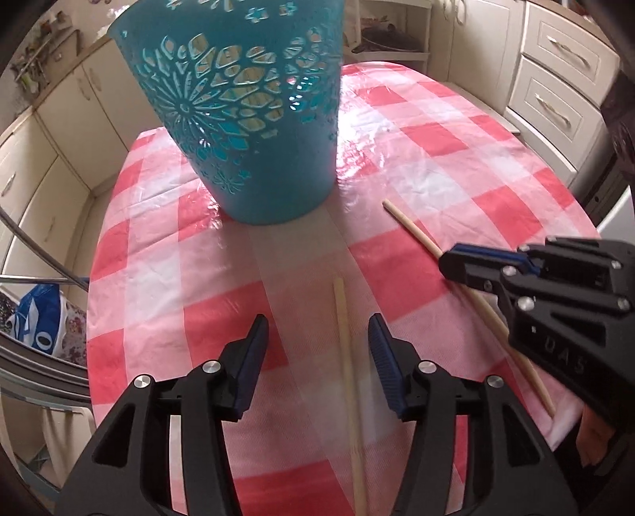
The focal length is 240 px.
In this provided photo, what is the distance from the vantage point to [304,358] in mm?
120

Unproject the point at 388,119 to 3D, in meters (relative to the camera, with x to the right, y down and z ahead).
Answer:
(0.079, -0.151, 0.228)

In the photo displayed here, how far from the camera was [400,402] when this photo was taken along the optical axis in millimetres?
65

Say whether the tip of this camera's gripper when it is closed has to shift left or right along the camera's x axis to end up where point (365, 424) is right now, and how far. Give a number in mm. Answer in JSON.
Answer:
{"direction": "right", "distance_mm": 24}

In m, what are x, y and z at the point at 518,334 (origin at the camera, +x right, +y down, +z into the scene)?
(0.074, 0.028, 0.063)

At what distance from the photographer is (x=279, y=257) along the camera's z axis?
0.503 feet

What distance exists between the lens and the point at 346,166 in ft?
0.629

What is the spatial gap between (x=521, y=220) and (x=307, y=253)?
178mm

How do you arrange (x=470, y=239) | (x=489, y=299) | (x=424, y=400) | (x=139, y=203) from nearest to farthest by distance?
(x=424, y=400) → (x=489, y=299) → (x=470, y=239) → (x=139, y=203)

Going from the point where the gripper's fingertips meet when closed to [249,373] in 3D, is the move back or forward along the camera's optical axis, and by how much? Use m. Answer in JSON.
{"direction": "back", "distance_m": 0.044}

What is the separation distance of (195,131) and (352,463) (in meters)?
0.181

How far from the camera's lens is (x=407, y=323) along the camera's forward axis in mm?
124

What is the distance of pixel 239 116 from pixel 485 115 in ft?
1.064

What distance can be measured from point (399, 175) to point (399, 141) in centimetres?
5.2

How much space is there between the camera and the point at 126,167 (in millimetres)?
238

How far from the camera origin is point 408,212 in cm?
16.3

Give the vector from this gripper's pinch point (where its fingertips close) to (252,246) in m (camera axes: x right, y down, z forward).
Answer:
(-0.042, -0.043, 0.029)

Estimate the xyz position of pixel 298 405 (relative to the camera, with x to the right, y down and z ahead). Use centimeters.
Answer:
(-0.9, 7.4, 10.7)

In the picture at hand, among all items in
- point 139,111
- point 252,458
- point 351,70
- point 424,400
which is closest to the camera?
point 424,400

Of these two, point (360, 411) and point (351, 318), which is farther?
point (351, 318)

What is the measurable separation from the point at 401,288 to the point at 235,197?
115 mm

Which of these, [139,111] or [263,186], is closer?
[263,186]

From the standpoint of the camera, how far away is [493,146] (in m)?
0.196

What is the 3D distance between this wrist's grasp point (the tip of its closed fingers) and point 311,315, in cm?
0.4

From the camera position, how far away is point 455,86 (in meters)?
0.667

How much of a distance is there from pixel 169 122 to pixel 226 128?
0.118 ft

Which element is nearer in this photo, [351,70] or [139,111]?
[351,70]
